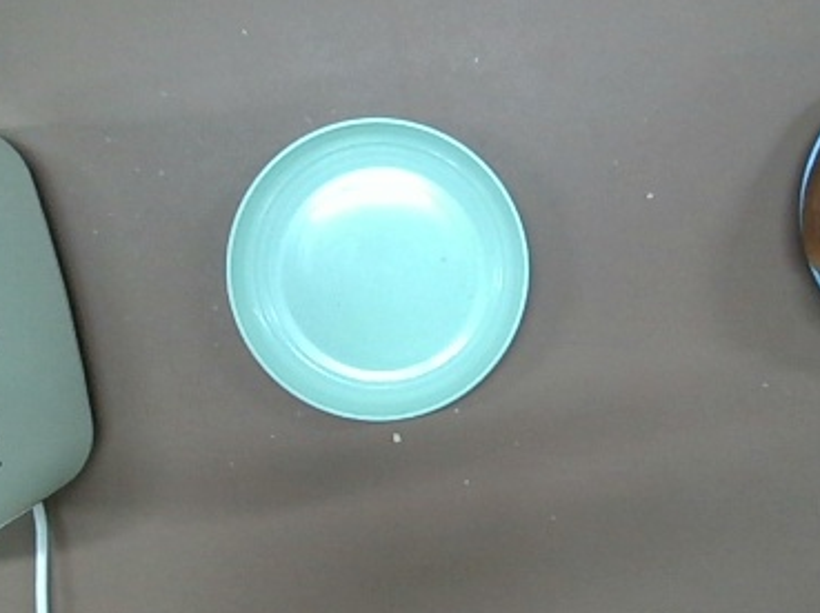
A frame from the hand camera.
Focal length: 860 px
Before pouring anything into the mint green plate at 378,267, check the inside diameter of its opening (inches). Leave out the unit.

7.2

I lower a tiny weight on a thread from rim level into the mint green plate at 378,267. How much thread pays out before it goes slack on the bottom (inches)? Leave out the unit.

0.6

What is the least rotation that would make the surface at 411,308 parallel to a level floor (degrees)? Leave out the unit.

2

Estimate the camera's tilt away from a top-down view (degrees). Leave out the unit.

5

